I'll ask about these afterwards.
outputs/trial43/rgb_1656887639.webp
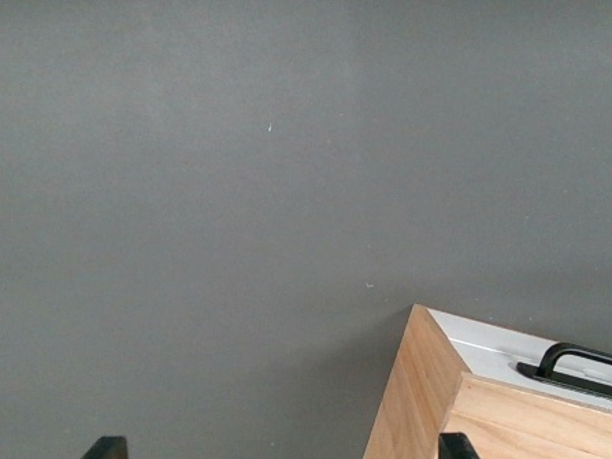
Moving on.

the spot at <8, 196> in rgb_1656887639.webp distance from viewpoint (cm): 59.1
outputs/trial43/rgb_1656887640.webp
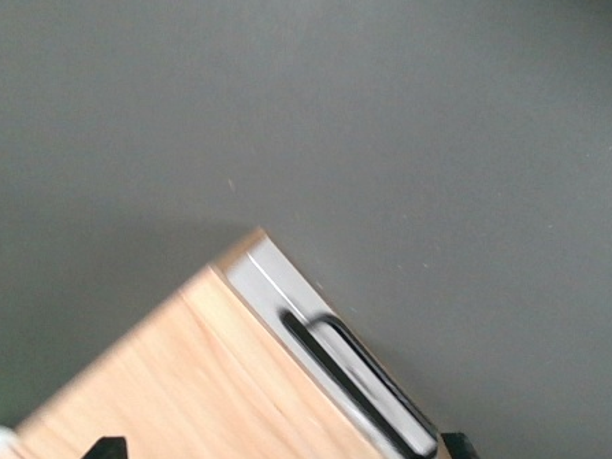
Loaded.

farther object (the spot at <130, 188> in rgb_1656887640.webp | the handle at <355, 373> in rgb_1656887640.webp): spot at <130, 188> in rgb_1656887640.webp
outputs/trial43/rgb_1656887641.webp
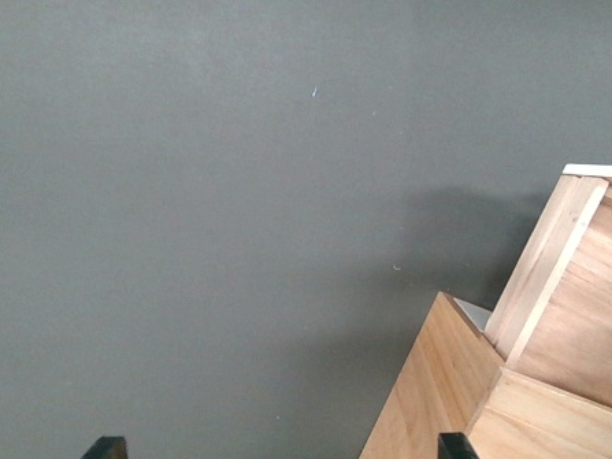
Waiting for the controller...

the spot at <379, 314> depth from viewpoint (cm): 59.3
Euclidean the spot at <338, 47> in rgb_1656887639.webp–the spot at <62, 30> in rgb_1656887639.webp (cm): 28.7
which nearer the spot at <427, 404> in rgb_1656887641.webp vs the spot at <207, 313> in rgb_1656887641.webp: spot at <427, 404> in rgb_1656887641.webp
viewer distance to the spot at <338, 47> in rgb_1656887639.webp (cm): 56.7
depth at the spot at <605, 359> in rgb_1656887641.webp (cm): 47.1
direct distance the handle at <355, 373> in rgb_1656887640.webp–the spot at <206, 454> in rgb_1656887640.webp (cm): 13.8
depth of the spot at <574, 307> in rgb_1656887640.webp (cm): 56.9
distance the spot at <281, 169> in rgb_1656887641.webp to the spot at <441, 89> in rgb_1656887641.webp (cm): 18.3
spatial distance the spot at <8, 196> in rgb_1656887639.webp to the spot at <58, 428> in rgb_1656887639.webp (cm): 27.8
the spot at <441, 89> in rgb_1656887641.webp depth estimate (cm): 54.8
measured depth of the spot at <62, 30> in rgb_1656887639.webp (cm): 56.9
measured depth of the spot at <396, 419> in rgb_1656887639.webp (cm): 53.3
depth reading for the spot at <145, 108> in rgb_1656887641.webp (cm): 55.7
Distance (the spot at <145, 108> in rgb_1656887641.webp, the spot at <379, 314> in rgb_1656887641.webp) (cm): 33.2
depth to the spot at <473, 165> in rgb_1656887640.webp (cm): 55.9
